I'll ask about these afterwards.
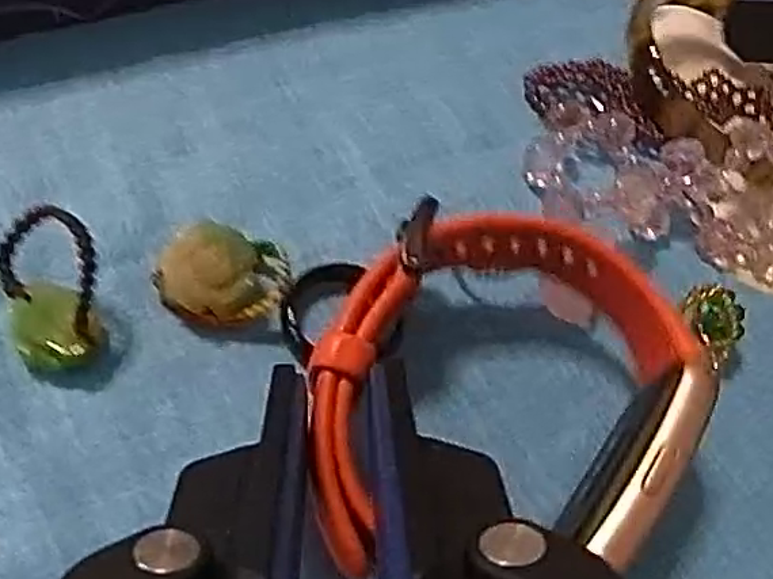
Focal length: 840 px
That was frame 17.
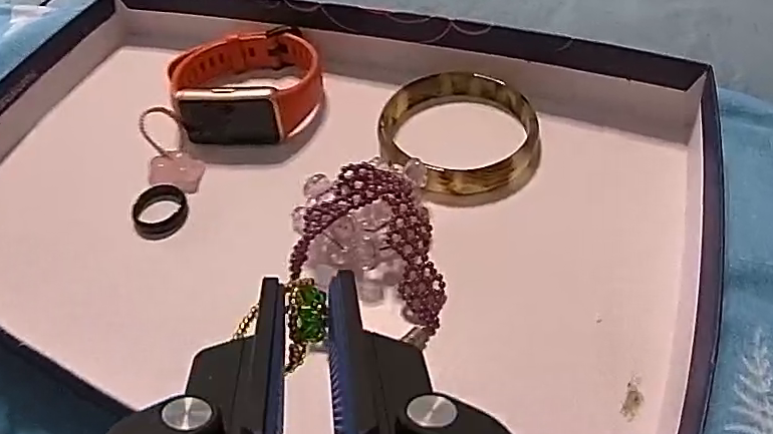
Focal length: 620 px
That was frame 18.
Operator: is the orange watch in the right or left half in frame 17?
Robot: right
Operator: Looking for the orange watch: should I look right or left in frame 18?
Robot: left
